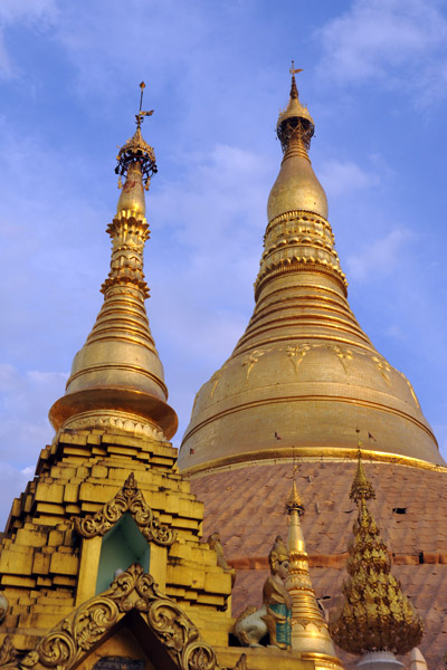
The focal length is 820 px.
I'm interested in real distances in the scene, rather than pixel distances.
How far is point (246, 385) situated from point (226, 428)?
1295 mm

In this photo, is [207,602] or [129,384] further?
[129,384]

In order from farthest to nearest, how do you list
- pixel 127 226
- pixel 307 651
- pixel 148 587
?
pixel 127 226
pixel 307 651
pixel 148 587

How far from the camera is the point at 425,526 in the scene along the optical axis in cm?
1367

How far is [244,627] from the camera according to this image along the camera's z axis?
746 centimetres

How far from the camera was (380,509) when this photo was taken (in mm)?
14469

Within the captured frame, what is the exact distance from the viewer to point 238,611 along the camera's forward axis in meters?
11.3

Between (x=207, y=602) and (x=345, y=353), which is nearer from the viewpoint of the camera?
(x=207, y=602)

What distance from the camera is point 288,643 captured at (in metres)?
7.36

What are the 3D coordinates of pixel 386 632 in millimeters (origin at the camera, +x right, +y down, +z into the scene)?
(1414, 2590, 7172)

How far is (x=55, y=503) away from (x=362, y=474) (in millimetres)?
3719

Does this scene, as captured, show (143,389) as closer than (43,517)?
No

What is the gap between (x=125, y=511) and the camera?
832 cm

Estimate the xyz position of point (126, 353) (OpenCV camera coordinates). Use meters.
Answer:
(-1.65, 0.32, 14.12)

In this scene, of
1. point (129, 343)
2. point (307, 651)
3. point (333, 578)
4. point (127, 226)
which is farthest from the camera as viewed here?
point (127, 226)

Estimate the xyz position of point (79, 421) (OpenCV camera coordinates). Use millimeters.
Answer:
(-2265, 1366, 13008)

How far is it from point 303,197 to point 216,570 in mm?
18871

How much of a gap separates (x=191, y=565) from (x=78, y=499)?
1664mm

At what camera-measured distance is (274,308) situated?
2331cm

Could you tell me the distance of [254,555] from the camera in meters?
13.1

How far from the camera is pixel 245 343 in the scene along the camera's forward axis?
23141mm

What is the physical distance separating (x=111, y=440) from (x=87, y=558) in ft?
10.4

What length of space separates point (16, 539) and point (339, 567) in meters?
5.55
